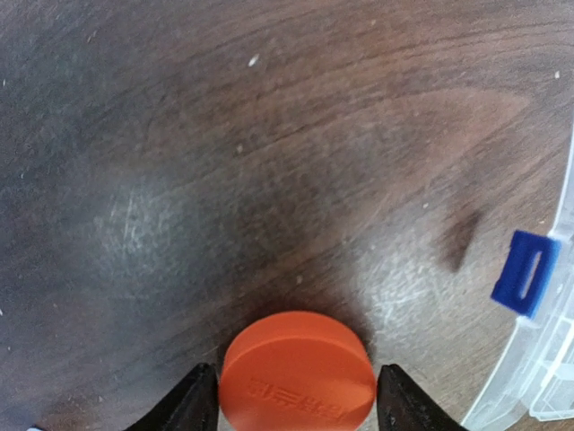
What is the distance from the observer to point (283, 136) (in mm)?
89

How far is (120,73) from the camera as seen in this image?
0.083 metres

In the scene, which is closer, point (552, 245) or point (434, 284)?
point (552, 245)

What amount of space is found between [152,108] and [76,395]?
13.4 centimetres

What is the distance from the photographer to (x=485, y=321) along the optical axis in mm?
103

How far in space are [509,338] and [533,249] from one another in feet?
0.191

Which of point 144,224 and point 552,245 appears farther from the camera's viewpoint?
point 144,224

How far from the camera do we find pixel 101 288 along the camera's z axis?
9.5cm

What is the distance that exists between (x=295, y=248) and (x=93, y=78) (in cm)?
9.4

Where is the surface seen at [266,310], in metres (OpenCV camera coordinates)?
(-0.009, 0.028, 0.098)

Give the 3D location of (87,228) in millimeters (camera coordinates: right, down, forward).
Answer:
(-74, 1, 91)

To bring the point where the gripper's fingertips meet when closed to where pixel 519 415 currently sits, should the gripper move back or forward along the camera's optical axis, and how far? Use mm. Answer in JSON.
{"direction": "forward", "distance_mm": 19}

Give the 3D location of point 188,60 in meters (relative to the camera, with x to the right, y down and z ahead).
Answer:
(-0.034, -0.053, 0.084)

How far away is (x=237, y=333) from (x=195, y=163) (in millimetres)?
58

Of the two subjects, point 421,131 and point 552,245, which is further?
point 421,131

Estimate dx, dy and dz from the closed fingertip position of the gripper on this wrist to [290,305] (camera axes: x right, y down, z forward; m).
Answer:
(-0.003, -0.026, 0.005)

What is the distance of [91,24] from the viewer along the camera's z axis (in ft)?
0.260

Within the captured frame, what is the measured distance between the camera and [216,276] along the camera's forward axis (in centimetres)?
9.5

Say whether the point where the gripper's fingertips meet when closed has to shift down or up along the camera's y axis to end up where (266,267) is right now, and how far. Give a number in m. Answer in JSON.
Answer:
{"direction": "up", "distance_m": 0.039}

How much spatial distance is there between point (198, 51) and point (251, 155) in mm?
40

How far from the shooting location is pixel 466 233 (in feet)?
0.317

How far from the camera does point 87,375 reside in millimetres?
101

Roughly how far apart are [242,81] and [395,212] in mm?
64

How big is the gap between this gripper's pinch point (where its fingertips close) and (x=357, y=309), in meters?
0.032

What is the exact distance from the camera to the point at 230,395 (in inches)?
3.18
